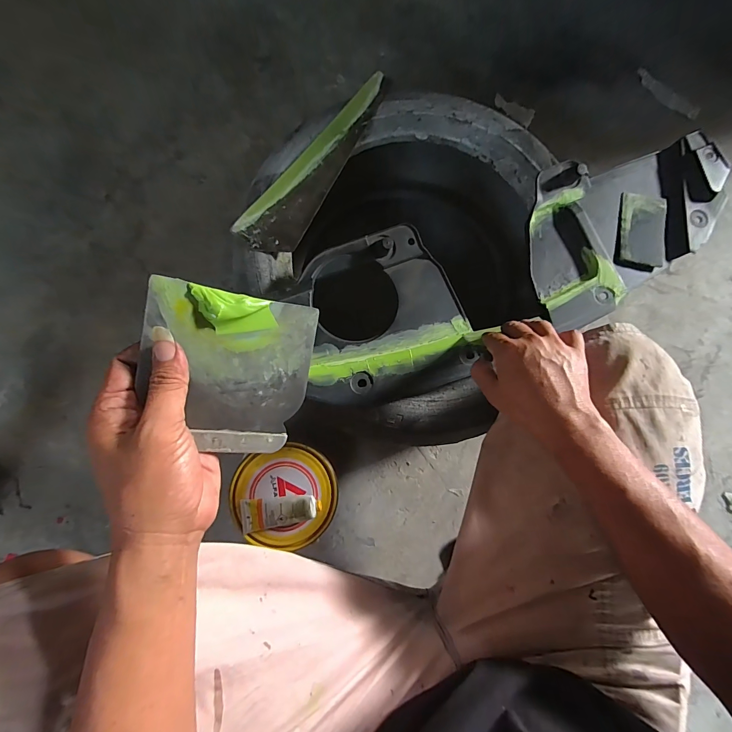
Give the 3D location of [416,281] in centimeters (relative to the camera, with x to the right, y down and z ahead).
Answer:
(7.3, -12.1, 51.5)

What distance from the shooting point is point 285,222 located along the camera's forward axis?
0.514 metres

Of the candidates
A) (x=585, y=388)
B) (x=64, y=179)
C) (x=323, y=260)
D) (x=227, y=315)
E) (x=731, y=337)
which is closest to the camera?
(x=227, y=315)

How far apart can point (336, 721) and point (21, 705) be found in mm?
227

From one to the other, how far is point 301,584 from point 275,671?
2.74 inches

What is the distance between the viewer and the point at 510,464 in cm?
42.1

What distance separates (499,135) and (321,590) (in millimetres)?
673

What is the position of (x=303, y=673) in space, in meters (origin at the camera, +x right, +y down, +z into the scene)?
(-0.054, 0.265, 0.309)

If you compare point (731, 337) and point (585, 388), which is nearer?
point (585, 388)

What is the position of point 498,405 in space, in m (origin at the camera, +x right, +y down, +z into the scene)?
(0.143, 0.042, 0.385)

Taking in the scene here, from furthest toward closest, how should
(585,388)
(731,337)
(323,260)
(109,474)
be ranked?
(731,337) > (323,260) > (585,388) > (109,474)

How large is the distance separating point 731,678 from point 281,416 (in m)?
0.402

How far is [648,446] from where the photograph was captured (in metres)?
0.364

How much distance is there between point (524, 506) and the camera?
392mm

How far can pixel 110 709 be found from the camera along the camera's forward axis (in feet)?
0.653

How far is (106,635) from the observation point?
202 mm

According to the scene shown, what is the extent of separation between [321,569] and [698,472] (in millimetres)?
407

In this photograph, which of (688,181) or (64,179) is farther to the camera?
(64,179)

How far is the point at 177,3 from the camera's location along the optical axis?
80.5 cm

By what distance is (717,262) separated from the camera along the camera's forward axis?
0.793 m

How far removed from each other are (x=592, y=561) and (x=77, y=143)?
1087 mm

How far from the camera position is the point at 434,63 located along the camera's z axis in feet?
2.553

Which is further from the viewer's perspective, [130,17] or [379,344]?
[130,17]
